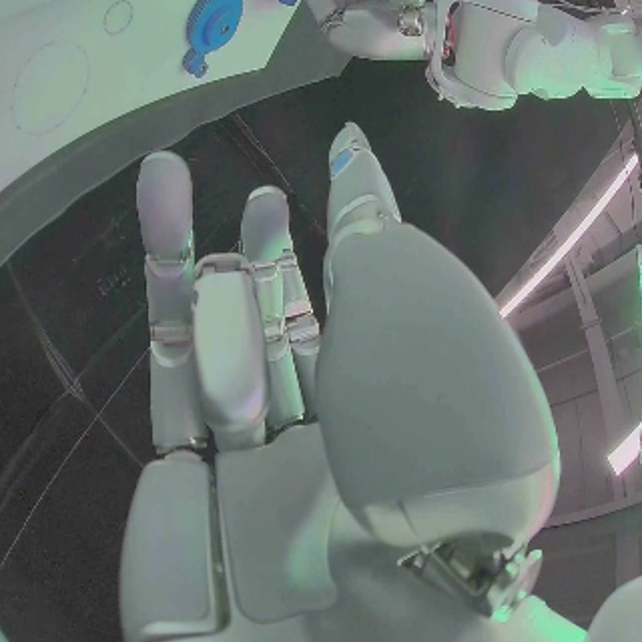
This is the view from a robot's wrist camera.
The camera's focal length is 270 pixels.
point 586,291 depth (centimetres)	173.2
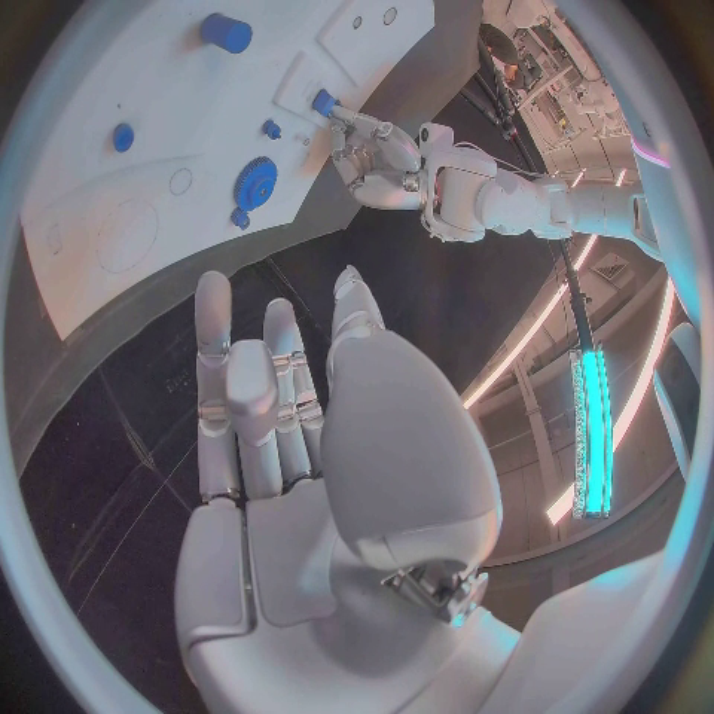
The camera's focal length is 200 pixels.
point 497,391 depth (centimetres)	253.1
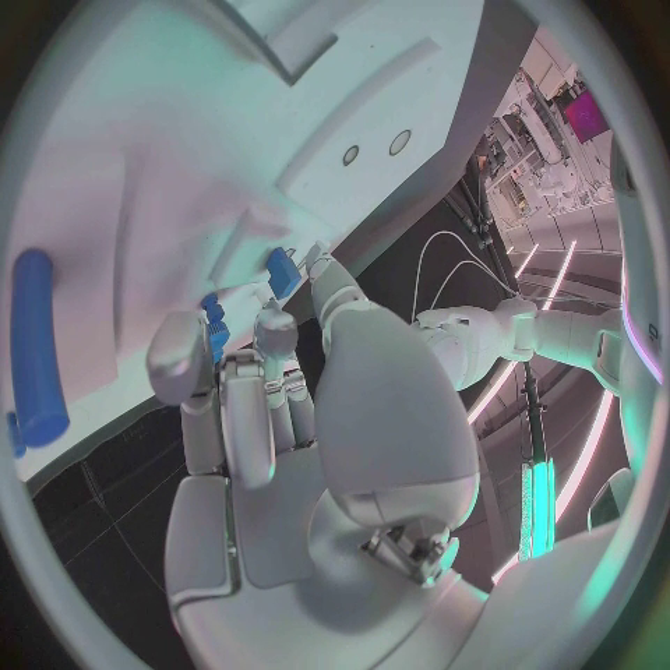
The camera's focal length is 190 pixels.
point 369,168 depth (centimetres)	12.0
